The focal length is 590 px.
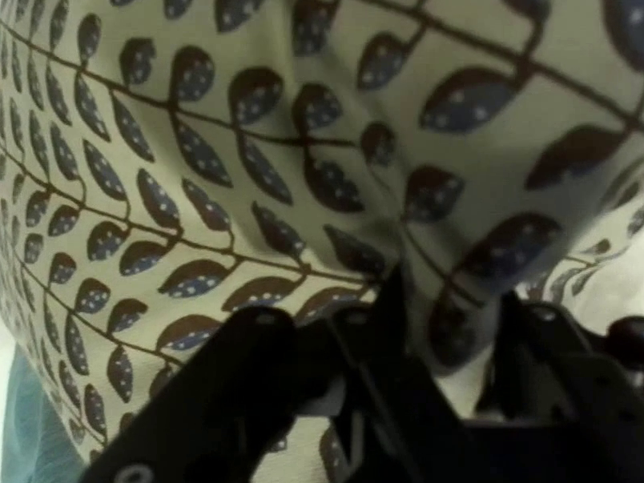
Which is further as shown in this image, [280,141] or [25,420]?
[25,420]

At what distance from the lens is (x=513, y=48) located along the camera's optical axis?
0.089 metres

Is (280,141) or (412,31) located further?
(280,141)

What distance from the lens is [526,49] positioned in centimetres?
8.9

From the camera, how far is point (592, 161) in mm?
95

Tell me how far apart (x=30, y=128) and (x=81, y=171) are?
0.033m

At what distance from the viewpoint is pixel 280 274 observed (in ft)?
0.528

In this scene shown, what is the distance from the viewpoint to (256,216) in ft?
0.499

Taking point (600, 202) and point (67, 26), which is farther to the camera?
point (67, 26)

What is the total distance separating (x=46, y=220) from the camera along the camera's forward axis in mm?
207

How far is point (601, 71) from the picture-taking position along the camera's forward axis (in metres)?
0.088

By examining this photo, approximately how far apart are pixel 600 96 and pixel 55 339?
0.632ft

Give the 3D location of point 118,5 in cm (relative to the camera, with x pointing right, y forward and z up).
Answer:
(-5.0, 14.4, 5.8)

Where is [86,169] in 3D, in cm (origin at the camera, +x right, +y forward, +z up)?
(-7.3, 18.2, 2.2)

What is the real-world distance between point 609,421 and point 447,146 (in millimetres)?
50

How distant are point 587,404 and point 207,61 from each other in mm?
102

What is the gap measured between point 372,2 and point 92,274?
0.135 m

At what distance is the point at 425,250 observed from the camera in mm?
115

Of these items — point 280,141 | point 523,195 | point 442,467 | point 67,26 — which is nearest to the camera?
point 442,467

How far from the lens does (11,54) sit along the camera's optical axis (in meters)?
0.203

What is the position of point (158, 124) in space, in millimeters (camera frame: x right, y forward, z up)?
(-42, 151, 30)

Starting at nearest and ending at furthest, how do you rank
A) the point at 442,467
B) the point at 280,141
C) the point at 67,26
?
1. the point at 442,467
2. the point at 280,141
3. the point at 67,26

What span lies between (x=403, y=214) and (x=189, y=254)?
0.080 meters
